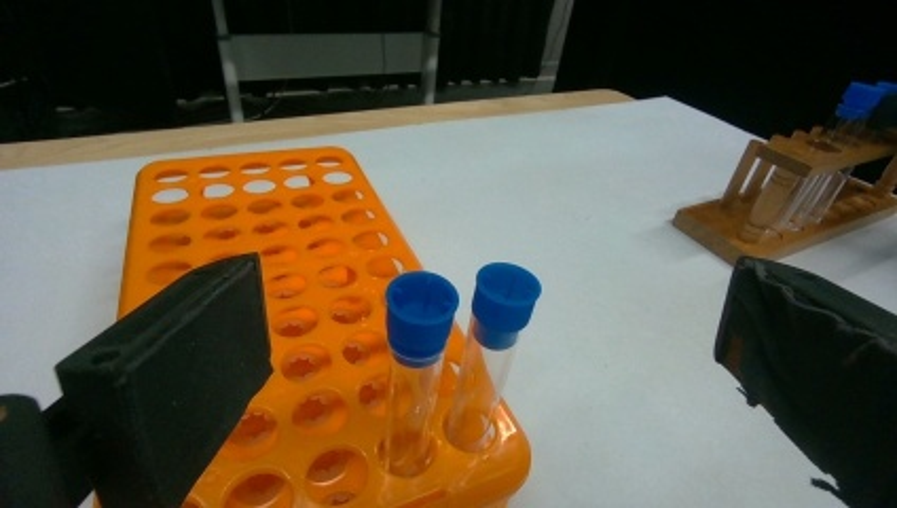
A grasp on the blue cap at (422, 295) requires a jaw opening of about 0.6 inches.
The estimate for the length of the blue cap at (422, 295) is 0.9 inches.
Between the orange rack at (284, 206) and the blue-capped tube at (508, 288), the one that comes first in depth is the blue-capped tube.
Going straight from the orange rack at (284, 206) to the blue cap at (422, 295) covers 6.7 inches.
